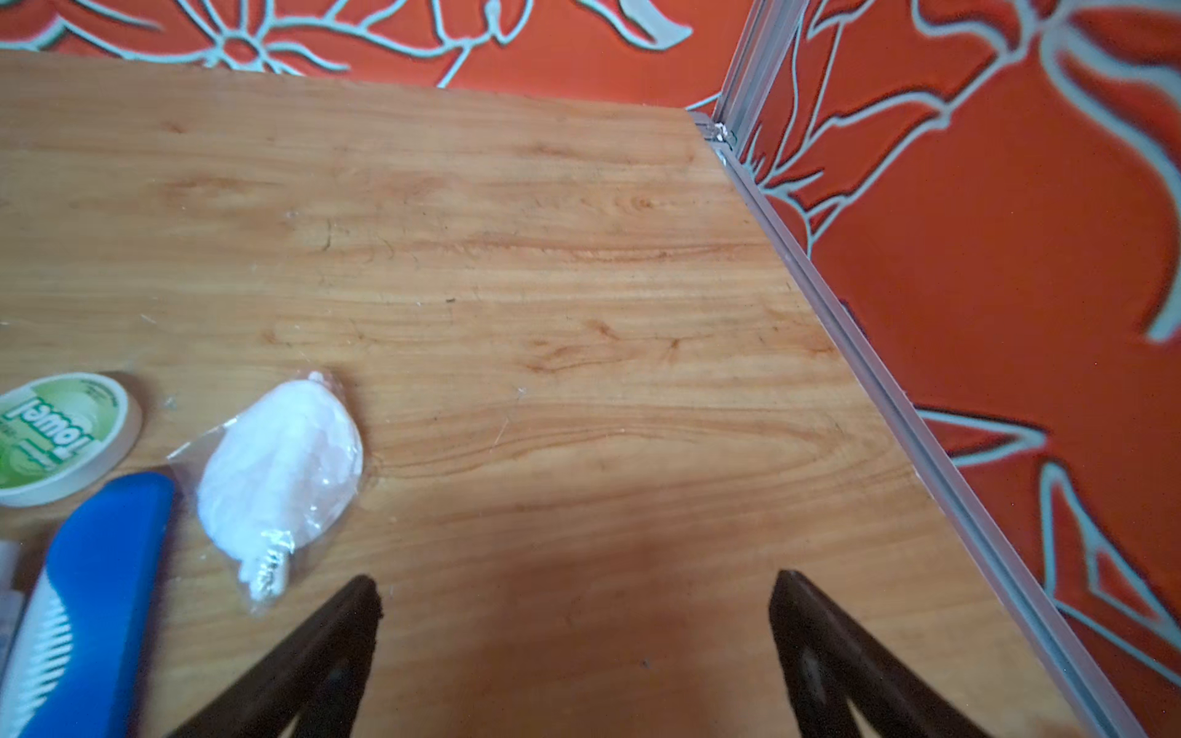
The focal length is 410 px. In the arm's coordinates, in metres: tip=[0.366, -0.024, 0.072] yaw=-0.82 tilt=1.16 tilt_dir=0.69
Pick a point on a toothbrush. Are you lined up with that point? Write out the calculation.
Toothbrush: at (92, 623)
Going straight down, the gripper lands at: (554, 638)
Offset right in the picture ≈ -0.132 m
Offset up in the picture ≈ -0.002 m
Picture right, in the arm's axes = (cos(yaw), sin(yaw)) = (cos(-0.82), sin(-0.82)) = (0.682, -0.731)
Picture up, in the arm's axes = (-sin(yaw), cos(yaw)) = (0.731, 0.682)
Move = offset right × picture right + offset up × picture up = -0.132 × (0.682, -0.731) + (-0.002) × (0.731, 0.682) = (-0.091, 0.095) m
Goal = tip + move = (0.366, -0.024) + (-0.091, 0.095) = (0.275, 0.071) m
Distance to move = √((-0.091)² + 0.095²) = 0.132 m
Lined up (within 0.02 m)? 0.132 ≥ 0.02, so no
